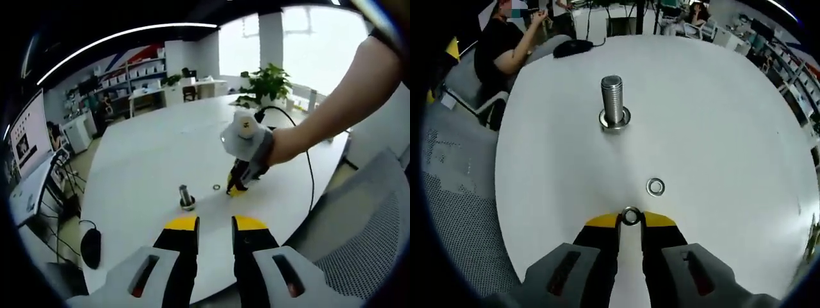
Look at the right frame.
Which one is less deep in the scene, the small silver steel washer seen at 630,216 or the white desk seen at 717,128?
The small silver steel washer.

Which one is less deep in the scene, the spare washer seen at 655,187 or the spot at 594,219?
The spot at 594,219.

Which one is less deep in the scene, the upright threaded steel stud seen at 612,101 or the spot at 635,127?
The upright threaded steel stud seen at 612,101.

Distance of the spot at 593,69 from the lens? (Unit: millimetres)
228 millimetres.

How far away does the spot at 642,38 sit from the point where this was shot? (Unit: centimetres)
31.7 centimetres.

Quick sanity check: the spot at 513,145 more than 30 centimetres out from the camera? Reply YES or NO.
NO.

